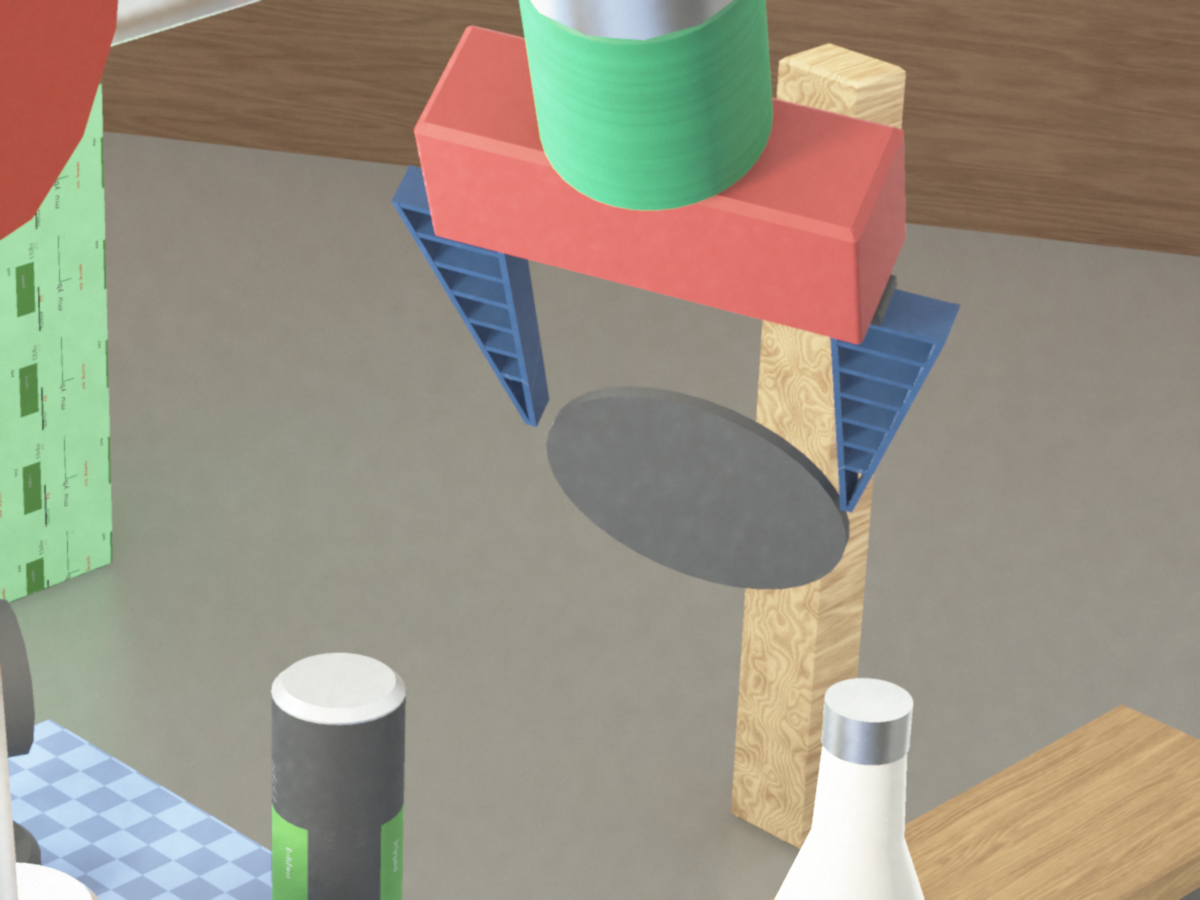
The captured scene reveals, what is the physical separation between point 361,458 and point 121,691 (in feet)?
1.89

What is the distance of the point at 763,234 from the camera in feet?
3.17

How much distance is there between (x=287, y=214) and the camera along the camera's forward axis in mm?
4535

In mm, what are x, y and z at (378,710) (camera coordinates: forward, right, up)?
(1374, -87, -102)

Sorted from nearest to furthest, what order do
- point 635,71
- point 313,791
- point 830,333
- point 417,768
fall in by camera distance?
point 635,71 → point 830,333 → point 313,791 → point 417,768

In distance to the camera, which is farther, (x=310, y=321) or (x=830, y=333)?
(x=310, y=321)

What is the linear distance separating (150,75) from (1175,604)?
175.4cm

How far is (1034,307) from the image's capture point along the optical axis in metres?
4.35

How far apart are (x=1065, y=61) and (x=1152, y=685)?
121.1 cm

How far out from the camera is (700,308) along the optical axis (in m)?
4.31

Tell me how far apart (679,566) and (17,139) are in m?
0.62

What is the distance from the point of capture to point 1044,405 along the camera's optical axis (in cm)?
408.7

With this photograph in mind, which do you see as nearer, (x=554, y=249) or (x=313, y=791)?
(x=554, y=249)

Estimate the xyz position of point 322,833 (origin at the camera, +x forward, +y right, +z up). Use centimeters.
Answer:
(138.9, -11.0, -15.2)

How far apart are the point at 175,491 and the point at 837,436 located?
278.4 centimetres

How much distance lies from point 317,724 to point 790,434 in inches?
66.64

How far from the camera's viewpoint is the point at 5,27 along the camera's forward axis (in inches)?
21.96

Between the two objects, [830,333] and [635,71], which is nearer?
[635,71]

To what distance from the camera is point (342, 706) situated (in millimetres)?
1370

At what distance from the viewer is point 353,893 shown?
1402mm

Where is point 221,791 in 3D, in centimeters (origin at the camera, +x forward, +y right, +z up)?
(323.6, -34.9, -31.5)

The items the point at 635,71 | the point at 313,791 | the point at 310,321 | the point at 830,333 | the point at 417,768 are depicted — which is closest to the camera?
the point at 635,71

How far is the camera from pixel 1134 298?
4390 mm
